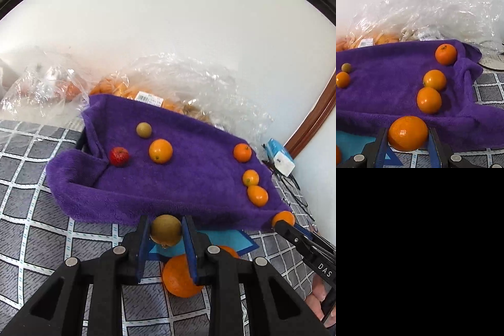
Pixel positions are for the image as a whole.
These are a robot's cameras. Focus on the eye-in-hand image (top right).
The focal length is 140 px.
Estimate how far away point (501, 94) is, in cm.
18.2
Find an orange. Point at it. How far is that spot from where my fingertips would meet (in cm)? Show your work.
Where the fingertips would meet: pixel (408, 134), depth: about 12.9 cm
Orange: pixel (408, 133), depth: about 10.4 cm
Ahead = object depth - fingertip depth = 10.4 - 12.9 = -2.5 cm
Right of the fingertips: about 0.0 cm
Down from the fingertips: about -0.8 cm
Total distance = sqrt(ahead^2 + right^2 + down^2) = sqrt((-2.5)^2 + 0.0^2 + (-0.8)^2) = 2.6 cm
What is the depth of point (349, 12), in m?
0.407
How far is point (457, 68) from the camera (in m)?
0.209
